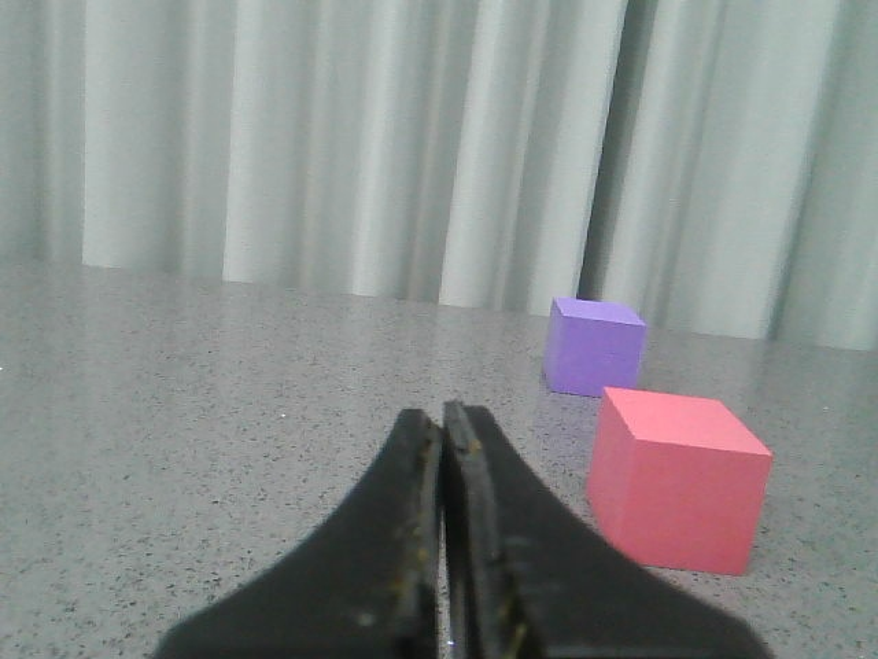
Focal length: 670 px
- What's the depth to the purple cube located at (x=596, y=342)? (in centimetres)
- Close to 49.3 cm.
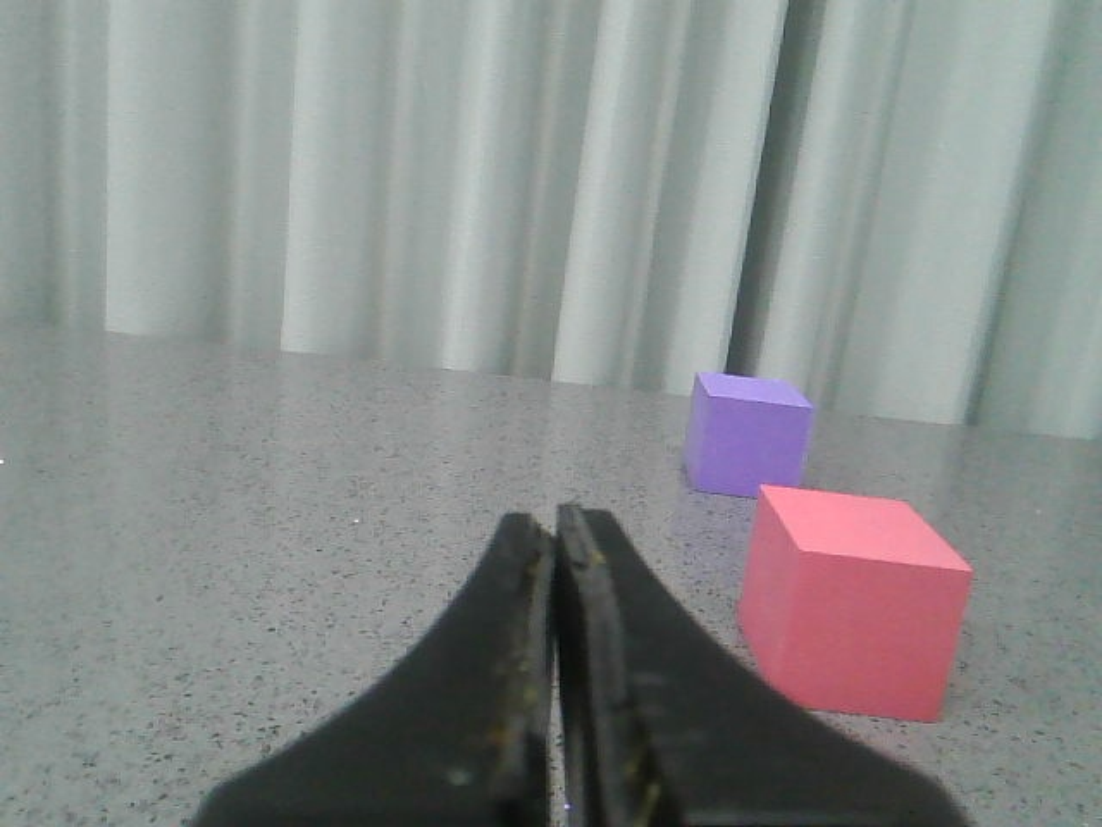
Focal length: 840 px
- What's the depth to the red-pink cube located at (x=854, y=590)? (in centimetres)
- Close to 29.4 cm.
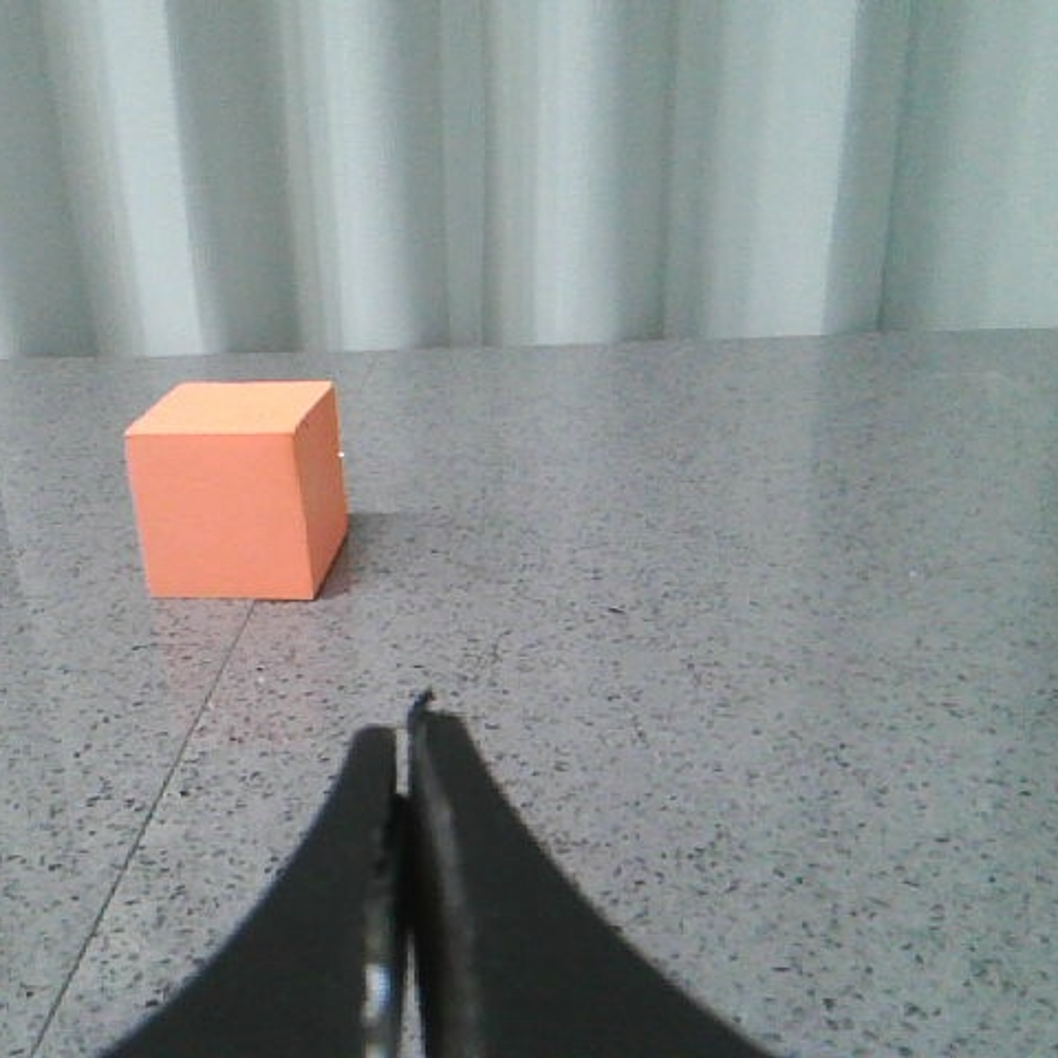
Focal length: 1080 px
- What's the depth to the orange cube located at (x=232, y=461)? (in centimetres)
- Close to 36.4 cm.
